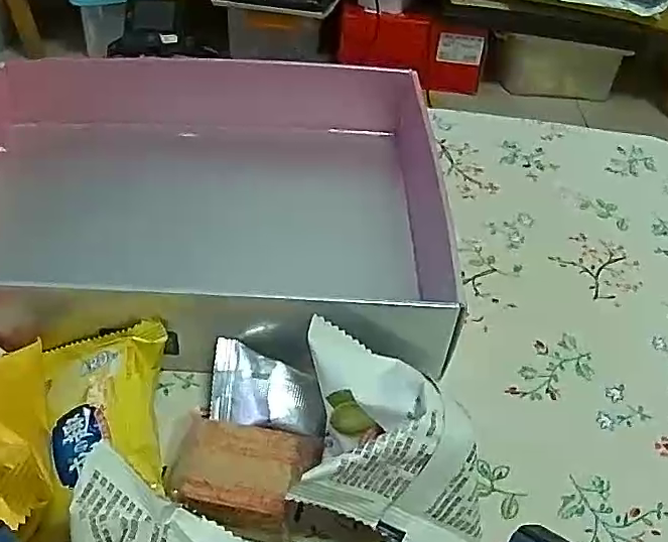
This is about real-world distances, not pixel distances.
Can you measure pixel (x=346, y=152) to pixel (x=318, y=0)?
=> 0.734 m
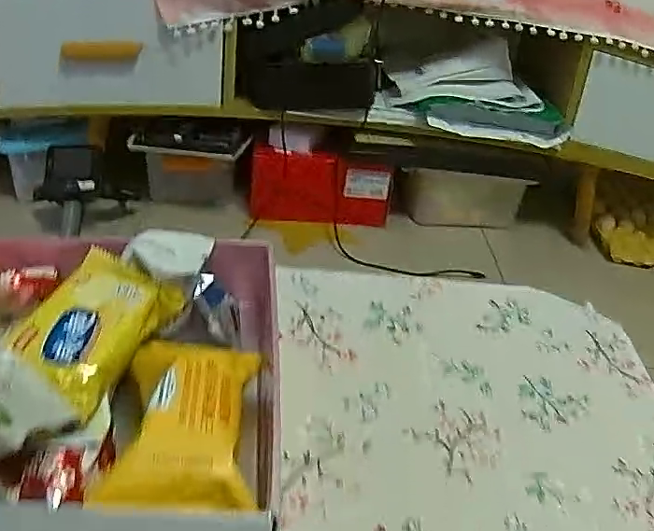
Can you measure pixel (x=220, y=125) to pixel (x=97, y=227)?
=> 0.256 m
